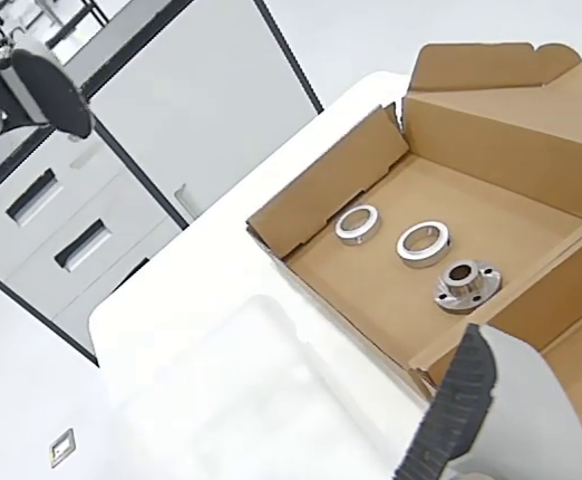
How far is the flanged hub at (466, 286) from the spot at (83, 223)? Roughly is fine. 0.77 metres or so.
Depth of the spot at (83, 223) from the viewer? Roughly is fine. Close to 1.02 metres.
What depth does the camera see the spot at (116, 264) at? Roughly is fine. Close to 1.07 metres.
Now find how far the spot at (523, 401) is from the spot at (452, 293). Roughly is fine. Somewhere around 0.43 metres.
